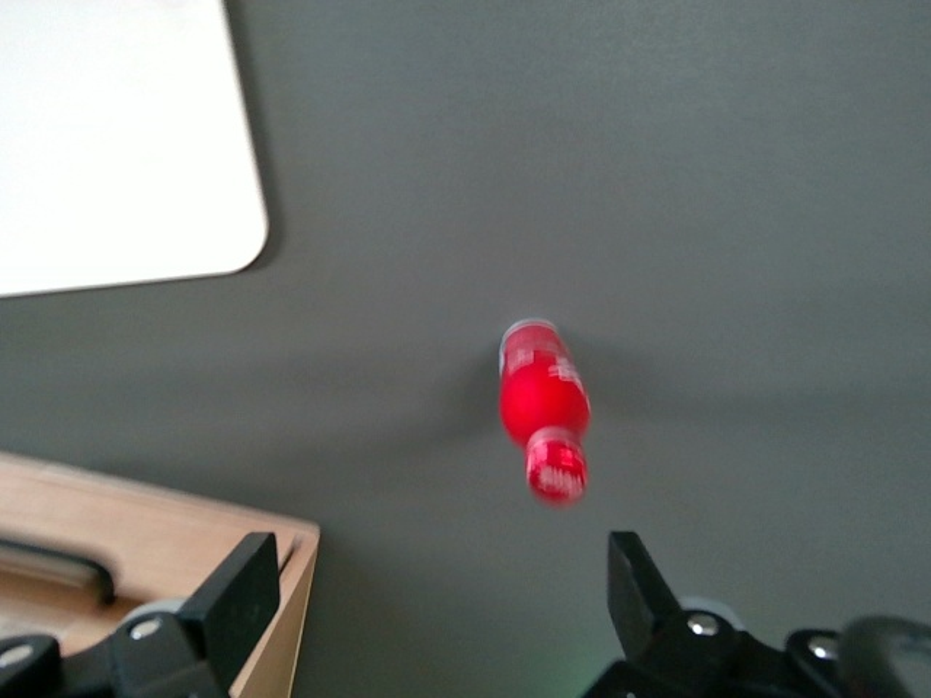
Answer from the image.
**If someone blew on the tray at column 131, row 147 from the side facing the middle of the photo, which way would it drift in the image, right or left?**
left

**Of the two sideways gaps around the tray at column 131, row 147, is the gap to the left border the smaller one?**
yes

